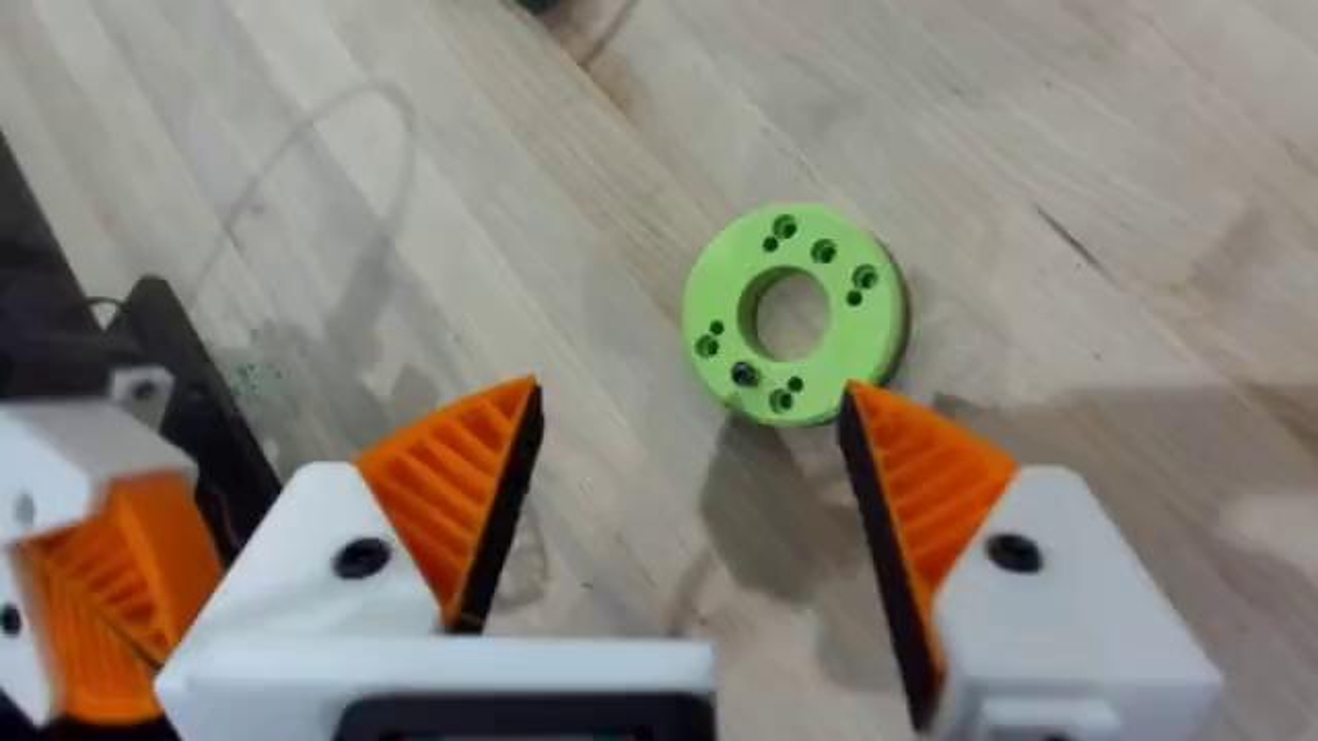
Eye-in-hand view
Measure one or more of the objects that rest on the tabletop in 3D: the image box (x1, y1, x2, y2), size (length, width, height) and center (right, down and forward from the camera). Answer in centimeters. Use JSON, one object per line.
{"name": "green plastic ring", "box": [682, 204, 910, 426], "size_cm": [8.5, 8.4, 2.0], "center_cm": [5.4, -2.2, 30.2]}

